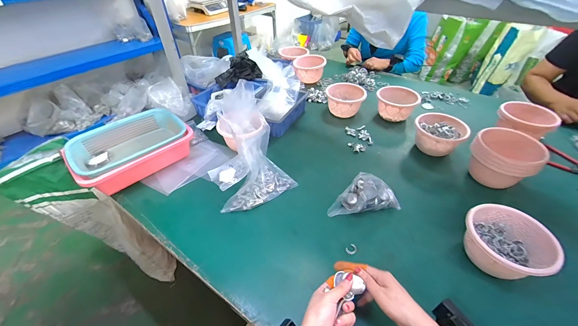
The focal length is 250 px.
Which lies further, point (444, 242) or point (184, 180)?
point (184, 180)

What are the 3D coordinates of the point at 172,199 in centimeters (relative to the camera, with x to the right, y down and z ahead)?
(-31.0, 9.8, 66.5)

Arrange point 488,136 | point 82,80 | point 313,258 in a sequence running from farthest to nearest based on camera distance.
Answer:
point 82,80, point 488,136, point 313,258

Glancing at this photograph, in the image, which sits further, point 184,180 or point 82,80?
point 82,80

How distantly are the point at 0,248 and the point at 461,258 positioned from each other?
2066 millimetres

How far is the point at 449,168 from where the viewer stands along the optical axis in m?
0.784

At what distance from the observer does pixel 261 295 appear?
1.601 ft

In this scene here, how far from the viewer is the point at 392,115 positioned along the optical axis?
3.103ft

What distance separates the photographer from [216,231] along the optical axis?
0.590 metres

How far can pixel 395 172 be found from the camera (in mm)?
761

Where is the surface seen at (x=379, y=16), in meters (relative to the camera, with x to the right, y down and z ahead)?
(0.153, -0.247, 0.420)

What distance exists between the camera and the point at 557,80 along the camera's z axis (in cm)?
115.5

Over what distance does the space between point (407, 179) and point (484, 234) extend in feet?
0.788

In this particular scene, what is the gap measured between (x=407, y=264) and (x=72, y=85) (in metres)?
2.538

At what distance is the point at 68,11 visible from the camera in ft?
6.436

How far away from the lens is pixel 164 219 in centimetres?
61.8

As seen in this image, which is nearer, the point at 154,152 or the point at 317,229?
the point at 317,229

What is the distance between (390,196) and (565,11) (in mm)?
434

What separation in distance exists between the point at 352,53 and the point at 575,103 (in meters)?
0.928

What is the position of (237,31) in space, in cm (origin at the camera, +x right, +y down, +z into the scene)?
(-22.9, -58.6, 111.1)

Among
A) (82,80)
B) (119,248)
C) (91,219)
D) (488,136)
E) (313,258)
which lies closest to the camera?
(313,258)

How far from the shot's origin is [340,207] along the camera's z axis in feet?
2.076

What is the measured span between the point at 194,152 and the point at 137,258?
2.295ft
